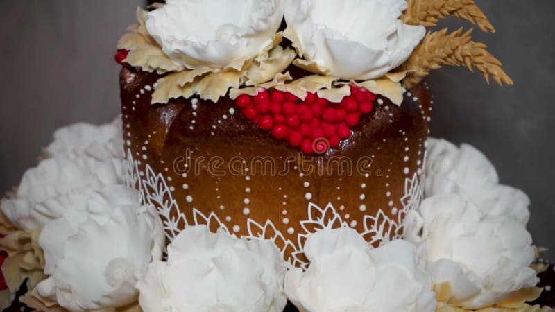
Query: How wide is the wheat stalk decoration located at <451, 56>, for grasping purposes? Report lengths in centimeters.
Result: 2.7cm
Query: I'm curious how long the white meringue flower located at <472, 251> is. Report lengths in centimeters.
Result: 11.7cm
